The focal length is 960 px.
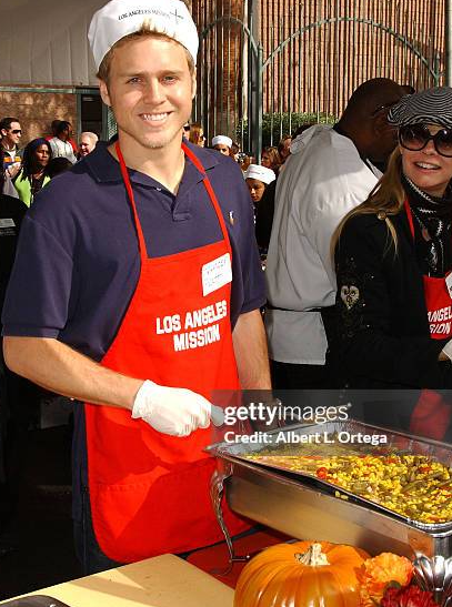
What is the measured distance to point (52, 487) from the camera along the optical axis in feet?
14.7

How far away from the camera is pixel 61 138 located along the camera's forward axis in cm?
738

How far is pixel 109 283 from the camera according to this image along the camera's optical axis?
1.64 meters

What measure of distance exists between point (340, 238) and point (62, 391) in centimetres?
83

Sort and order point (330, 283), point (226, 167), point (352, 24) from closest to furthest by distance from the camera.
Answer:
point (226, 167) < point (330, 283) < point (352, 24)

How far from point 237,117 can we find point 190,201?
572 inches

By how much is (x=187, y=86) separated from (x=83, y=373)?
0.55 metres

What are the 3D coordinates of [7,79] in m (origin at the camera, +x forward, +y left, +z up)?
(5.19, 1.18, 1.21)

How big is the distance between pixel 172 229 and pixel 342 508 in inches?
24.2

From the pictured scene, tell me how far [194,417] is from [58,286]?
0.32 metres

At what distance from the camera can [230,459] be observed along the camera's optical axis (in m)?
1.49

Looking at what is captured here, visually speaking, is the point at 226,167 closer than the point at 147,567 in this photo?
No

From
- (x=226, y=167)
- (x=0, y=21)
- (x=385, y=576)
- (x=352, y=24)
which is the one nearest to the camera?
(x=385, y=576)

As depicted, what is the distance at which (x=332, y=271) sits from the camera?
2.78 m

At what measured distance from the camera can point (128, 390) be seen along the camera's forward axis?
5.24 ft

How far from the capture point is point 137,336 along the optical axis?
1.65 metres

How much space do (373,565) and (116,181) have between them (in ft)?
2.83

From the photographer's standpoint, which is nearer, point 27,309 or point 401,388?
point 27,309

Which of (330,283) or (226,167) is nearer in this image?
(226,167)

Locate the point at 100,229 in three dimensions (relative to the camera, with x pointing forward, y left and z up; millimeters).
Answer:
(1643, 215, 127)

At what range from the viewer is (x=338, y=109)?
22674mm

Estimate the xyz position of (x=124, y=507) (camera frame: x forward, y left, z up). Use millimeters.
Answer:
(1673, 177, -357)

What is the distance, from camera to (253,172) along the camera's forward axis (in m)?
6.63
